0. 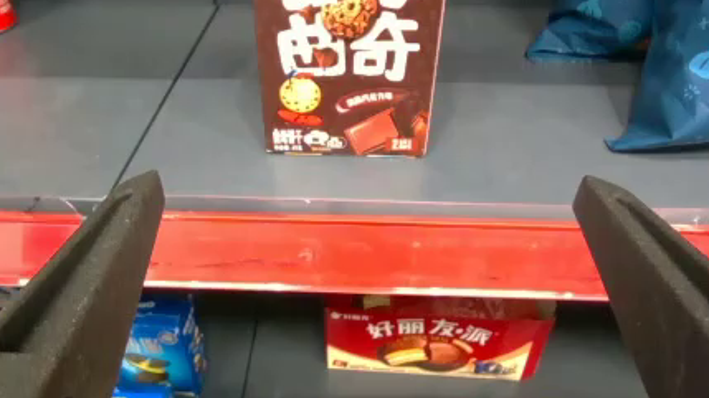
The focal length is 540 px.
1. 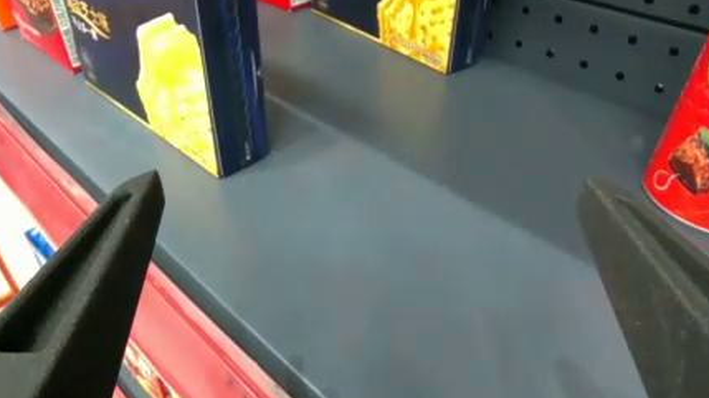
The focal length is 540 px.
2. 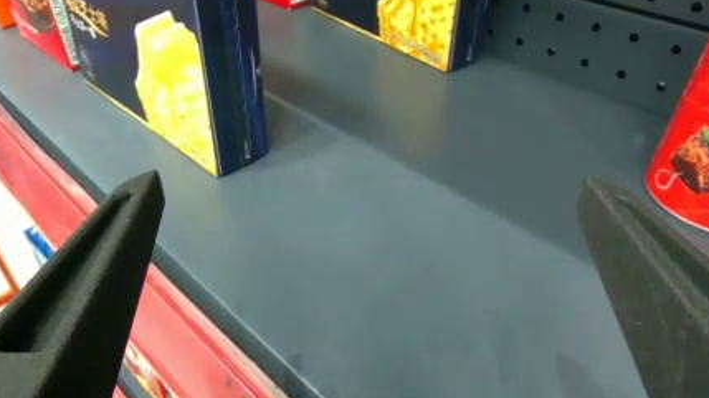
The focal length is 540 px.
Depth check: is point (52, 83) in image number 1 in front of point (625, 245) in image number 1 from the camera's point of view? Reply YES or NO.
NO

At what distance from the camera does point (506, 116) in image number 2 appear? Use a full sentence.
Point (506, 116) in image number 2 appears at a camera distance of 33.4 cm.

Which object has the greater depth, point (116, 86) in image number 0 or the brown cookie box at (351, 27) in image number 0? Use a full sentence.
Of point (116, 86) in image number 0 and the brown cookie box at (351, 27) in image number 0, the camera is farther from point (116, 86) in image number 0.

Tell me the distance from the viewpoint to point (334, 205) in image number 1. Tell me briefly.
The depth of point (334, 205) in image number 1 is 26.6 cm.

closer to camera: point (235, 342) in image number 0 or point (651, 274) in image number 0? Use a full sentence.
When point (235, 342) in image number 0 and point (651, 274) in image number 0 are compared by distance to the camera, the closer is point (651, 274) in image number 0.

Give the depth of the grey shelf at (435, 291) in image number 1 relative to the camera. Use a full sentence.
The depth at the grey shelf at (435, 291) in image number 1 is 22.4 cm.

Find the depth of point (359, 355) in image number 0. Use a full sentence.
The image puts point (359, 355) in image number 0 at a depth of 64.7 cm.

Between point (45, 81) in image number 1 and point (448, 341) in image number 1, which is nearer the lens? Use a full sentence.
The nearer to the camera, of point (448, 341) in image number 1 and point (45, 81) in image number 1, is point (448, 341) in image number 1.

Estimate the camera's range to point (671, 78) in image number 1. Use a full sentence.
In camera coordinates, point (671, 78) in image number 1 has a depth of 35.3 cm.

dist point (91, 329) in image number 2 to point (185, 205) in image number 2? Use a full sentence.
From point (91, 329) in image number 2 to point (185, 205) in image number 2 it is 18.8 cm.

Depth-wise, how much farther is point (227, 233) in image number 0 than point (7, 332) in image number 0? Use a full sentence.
From the viewpoint, point (227, 233) in image number 0 is farther than point (7, 332) in image number 0 by approximately 19.6 cm.

